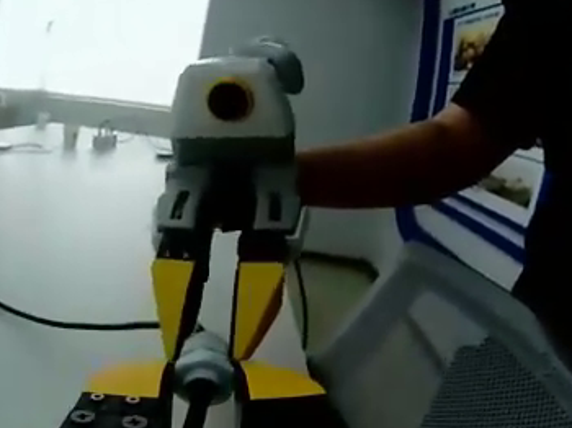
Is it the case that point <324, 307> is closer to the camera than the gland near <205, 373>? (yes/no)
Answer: No
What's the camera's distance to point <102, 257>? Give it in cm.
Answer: It's 43.6 centimeters away.
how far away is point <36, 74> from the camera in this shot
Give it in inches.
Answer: 77.7 inches or so.
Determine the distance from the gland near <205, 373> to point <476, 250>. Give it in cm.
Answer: It's about 177.9 centimeters.
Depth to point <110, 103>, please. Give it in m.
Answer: That's 2.127 meters.
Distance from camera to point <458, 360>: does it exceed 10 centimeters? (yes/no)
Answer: Yes
